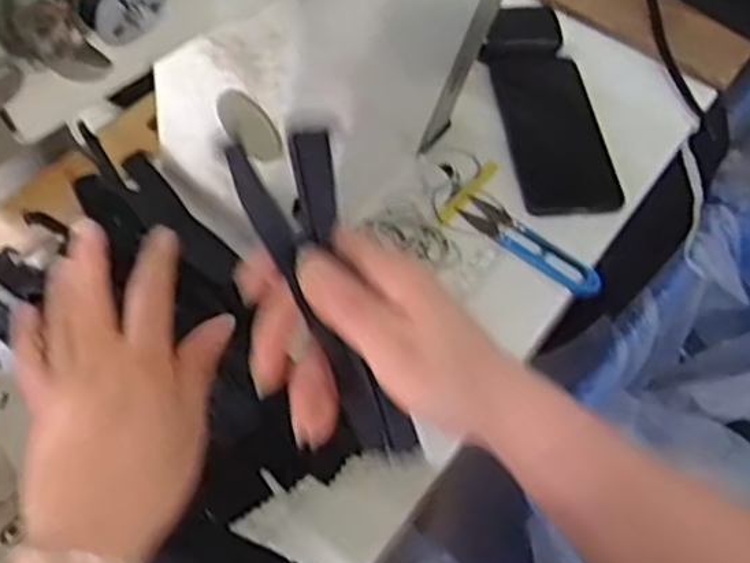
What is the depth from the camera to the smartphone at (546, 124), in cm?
65.1
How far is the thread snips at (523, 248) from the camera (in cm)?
58.9
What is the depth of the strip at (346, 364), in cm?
34.8
